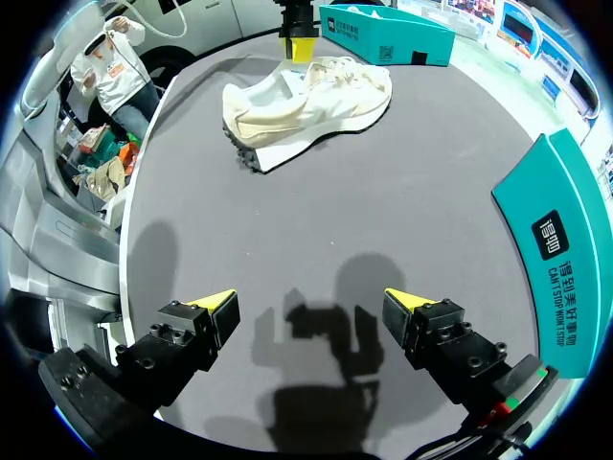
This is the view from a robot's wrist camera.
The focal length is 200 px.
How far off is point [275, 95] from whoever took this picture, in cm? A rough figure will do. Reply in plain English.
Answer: Seen from the camera, point [275, 95] lies at a depth of 23 cm.
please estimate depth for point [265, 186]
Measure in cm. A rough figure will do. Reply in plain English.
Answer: The z-distance from the camera to point [265, 186] is 26 cm.
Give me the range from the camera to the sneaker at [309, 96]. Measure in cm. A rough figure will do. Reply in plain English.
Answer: In camera coordinates, the sneaker at [309, 96] has a depth of 21 cm.
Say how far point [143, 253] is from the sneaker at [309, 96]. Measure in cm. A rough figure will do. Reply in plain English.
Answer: Measured in 3D, the distance from point [143, 253] to the sneaker at [309, 96] is 35 cm.
